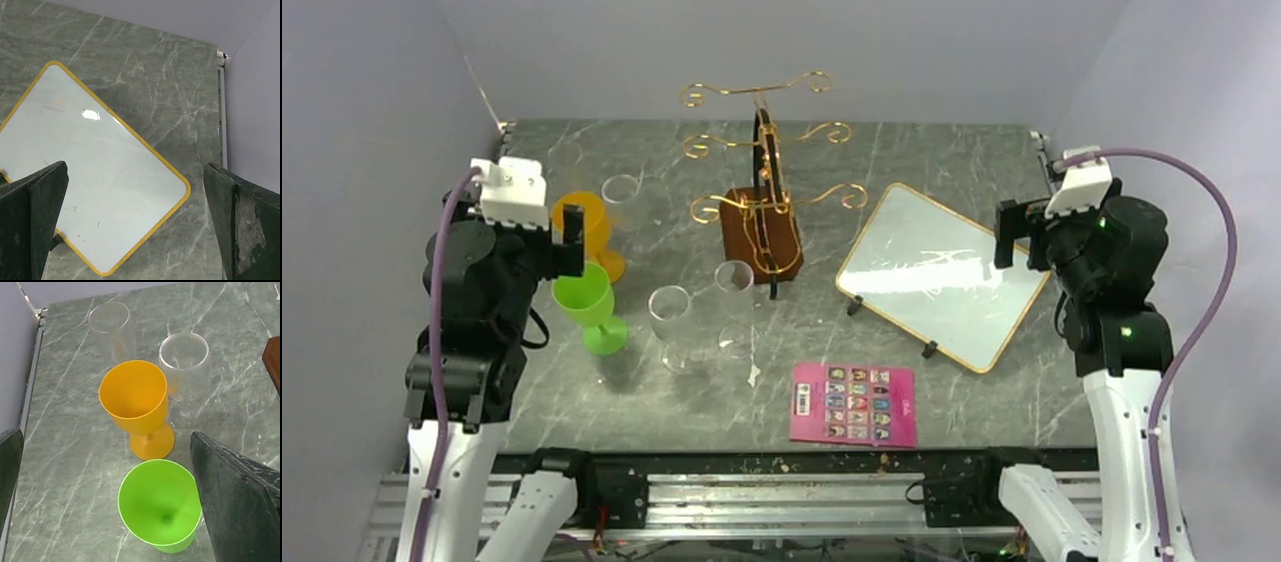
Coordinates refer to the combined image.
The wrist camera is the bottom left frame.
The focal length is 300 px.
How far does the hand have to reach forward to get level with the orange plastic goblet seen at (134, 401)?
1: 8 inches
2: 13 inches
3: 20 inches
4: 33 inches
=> 1: 8 inches
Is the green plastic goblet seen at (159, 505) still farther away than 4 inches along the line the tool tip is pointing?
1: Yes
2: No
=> 2: No
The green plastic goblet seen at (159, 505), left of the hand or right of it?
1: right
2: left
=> 1: right
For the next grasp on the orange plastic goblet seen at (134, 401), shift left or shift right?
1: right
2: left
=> 1: right
